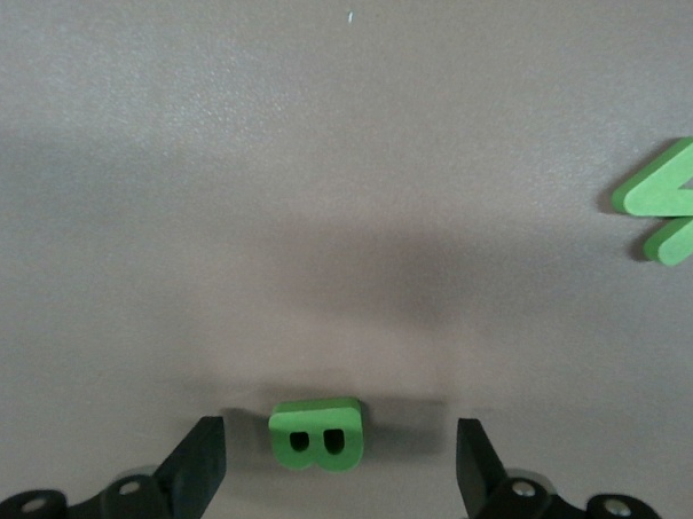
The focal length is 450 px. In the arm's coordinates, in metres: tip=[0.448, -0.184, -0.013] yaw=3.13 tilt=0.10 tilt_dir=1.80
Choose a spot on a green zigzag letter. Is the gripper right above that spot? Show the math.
Green zigzag letter: at (651, 194)
Spot straight below the gripper: (340, 447)
Offset right in the image ≈ 0.099 m
Offset up in the image ≈ 0.090 m
Image right, in the arm's axes = (cos(yaw), sin(yaw)) = (cos(3.13), sin(3.13)) = (-1.000, 0.012)
Image up, in the arm's axes = (-sin(yaw), cos(yaw)) = (-0.012, -1.000)
Move = offset right * image right + offset up * image up = 0.099 * (-1.000, 0.012) + 0.090 * (-0.012, -1.000) = (-0.100, -0.089) m
Goal = tip + move = (0.448, -0.184) + (-0.100, -0.089) = (0.348, -0.273) m
Length of the move = sqrt((-0.100)^2 + (-0.089)^2) = 0.134 m
Lined up (within 0.02 m)? 0.134 >= 0.02, so no
